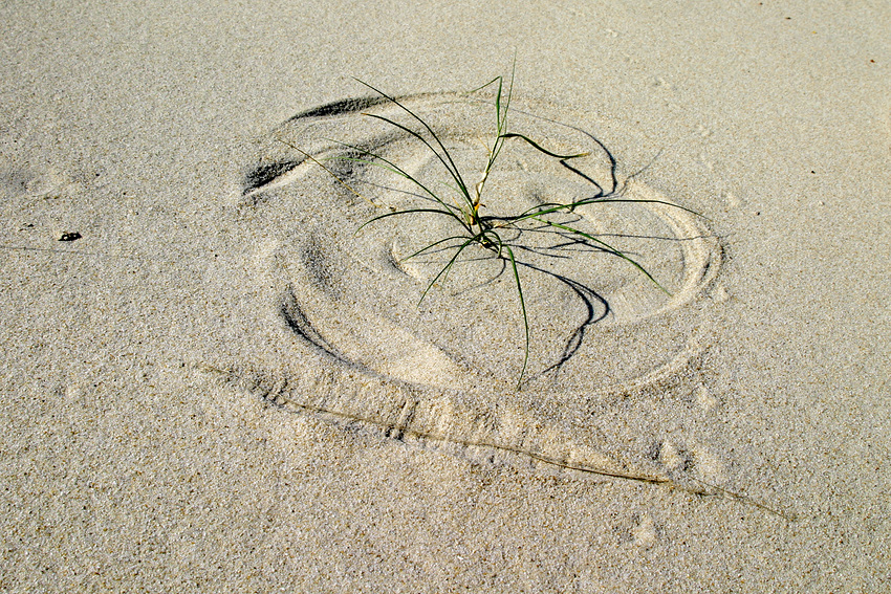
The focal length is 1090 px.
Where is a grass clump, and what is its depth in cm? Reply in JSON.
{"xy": [474, 193], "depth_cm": 109.6}
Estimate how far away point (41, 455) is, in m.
0.835
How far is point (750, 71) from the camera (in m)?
1.317
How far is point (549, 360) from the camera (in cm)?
93.3
